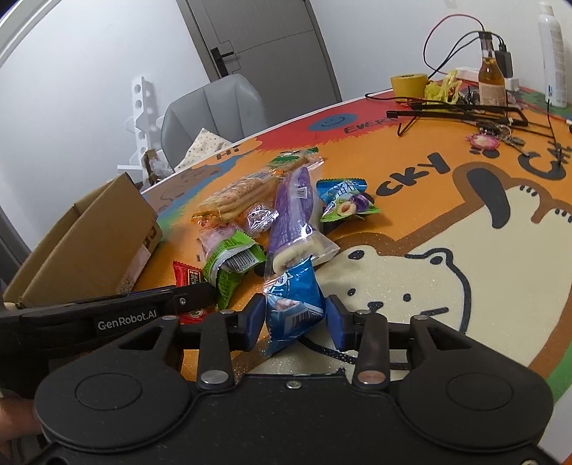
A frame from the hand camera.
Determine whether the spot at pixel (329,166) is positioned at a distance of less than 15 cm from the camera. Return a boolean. False
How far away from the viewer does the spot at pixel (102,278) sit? 20.9 cm.
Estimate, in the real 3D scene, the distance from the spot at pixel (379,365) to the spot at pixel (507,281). Close to 13.9 cm.
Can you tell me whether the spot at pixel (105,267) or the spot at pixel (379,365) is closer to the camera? The spot at pixel (379,365) is the nearer one.
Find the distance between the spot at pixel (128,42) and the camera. Somewhere near 125.3 cm.
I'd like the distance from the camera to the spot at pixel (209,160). I'd say 53.8 cm.
